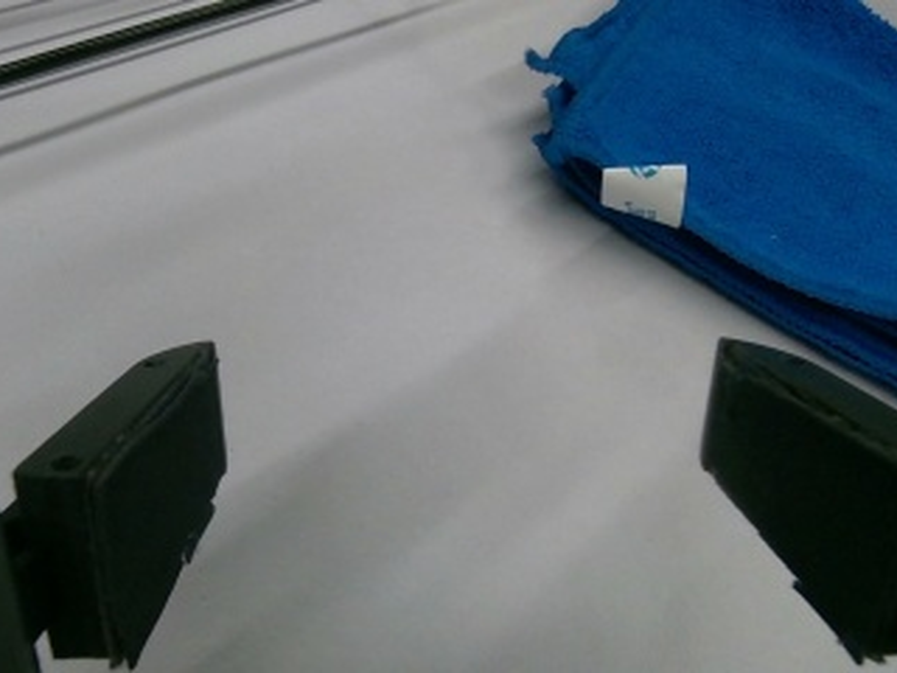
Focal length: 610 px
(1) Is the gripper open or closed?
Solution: The gripper is open.
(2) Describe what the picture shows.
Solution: Two dark gripper fingers are spread apart over a plain whitish-grey surface, with a blue cloth bearing a white tag at the upper right.
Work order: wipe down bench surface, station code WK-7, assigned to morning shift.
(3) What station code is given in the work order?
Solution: The station code is WK-7.
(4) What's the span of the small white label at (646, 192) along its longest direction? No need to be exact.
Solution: 2 cm
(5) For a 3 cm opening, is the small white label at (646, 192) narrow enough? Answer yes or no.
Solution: yes
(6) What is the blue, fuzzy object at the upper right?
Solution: A folded cloth or towel
